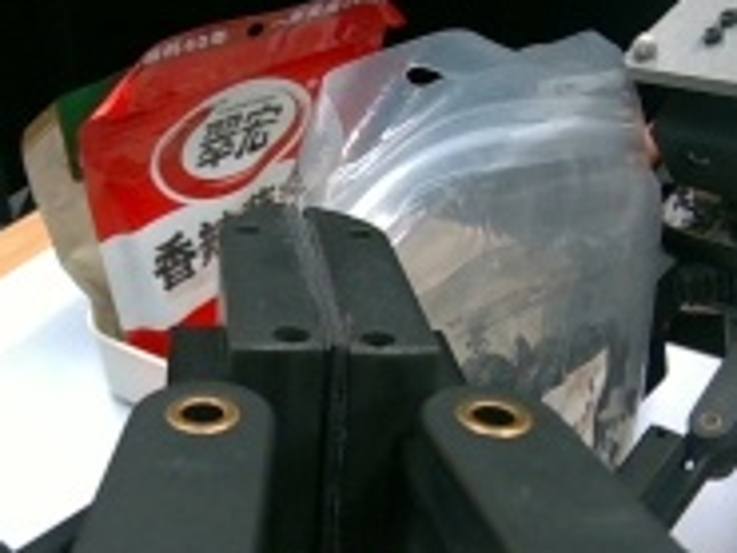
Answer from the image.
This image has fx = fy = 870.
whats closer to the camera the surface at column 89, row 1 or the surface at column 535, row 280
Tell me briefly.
The surface at column 535, row 280, by the look of it.
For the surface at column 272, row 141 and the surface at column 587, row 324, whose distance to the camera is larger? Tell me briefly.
The surface at column 272, row 141 is further.
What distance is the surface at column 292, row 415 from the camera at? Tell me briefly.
Maybe 8.6cm.
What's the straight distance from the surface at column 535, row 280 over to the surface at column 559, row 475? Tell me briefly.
Around 7.0cm.
